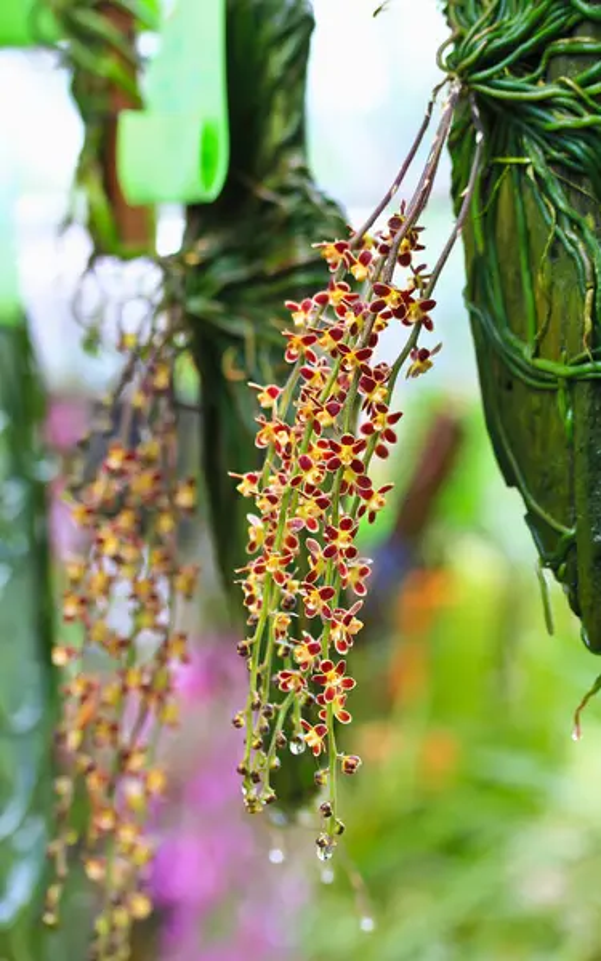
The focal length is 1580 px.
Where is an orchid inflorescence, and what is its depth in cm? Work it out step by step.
Pixel: (330, 484)
Edge pixels: (254, 811), (452, 87)
Apparent size = √((452 - 254)² + (811 - 87)²) = 751 px
Physical size ≈ 19.0 cm
Distance from the camera = focal length × physical size / apparent size = 1580 × 19.0 / 751 = 40.0 cm
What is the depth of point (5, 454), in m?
0.61
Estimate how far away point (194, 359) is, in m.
0.52
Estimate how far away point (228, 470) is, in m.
0.51
